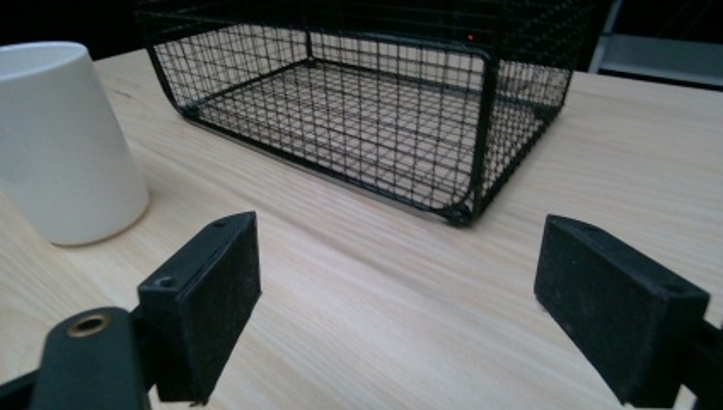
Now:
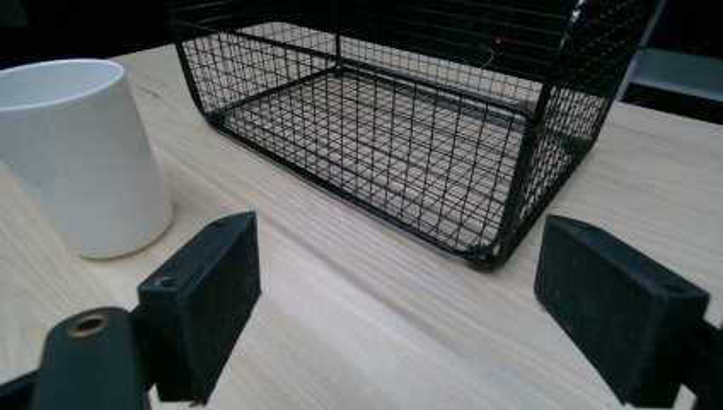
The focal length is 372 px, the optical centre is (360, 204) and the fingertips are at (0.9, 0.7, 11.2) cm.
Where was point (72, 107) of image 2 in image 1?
[30, 82]
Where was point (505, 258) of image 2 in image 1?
[480, 212]
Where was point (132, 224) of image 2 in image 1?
[106, 207]
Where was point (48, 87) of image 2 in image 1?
[5, 69]
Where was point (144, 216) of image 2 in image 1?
[118, 199]
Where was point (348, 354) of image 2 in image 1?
[331, 311]
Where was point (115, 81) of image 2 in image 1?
[76, 58]
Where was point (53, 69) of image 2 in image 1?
[8, 54]
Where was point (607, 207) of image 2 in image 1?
[578, 163]
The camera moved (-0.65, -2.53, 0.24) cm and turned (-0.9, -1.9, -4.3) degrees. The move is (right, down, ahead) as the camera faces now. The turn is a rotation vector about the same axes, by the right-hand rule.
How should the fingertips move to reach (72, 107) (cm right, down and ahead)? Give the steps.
Same point in image 1: (30, 82)
Lens distortion: small
With the camera's turn undone = (30, 82) rotated by (0.9, 1.9, 4.3) degrees = (60, 56)
Disparity in y = 56 - 107 = -51 px
Pixels from centre = 56 - 204 = -148 px
Depth = (focal length * move down - pixels from centre * move ahead) / disparity = (372 * (-2.53) - (-148) * 0.24) / (-51) = (-941.16 - (-35.52)) / (-51) = -905.64 / (-51) = 17.8 cm
Right of the camera ≈ -14.0 cm
Down from the camera ≈ -4.7 cm
Offset = (right, down, depth) - fingertips = (-14.0, -4.7, 17.8) - (0.9, 0.7, 11.2) = (-14.9, -5.4, 6.6) cm
Between the fingers? no
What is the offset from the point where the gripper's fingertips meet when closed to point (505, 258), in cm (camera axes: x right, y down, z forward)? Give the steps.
Same point in image 1: (480, 212)
Lens distortion: small
With the camera's turn undone = (480, 212) rotated by (0.9, 1.9, 4.3) degrees = (493, 216)
Disparity in y = 216 - 258 = -42 px
Pixels from centre = 216 - 204 = 12 px
Depth = (focal length * move down - pixels from centre * move ahead) / disparity = (372 * (-2.53) - 12 * 0.24) / (-42) = (-941.16 - 2.88) / (-42) = -944.04 / (-42) = 22.5 cm
Right of the camera = (x - centre x) * depth / focal length = (505 - 360) * 22.5 / 372 = 8.8 cm
Down from the camera = (y - centre y) * depth / focal length = (258 - 204) * 22.5 / 372 = 3.3 cm
Offset = (right, down, depth) - fingertips = (8.8, 3.3, 22.5) - (0.9, 0.7, 11.2) = (7.9, 2.6, 11.3) cm
Between the fingers? no
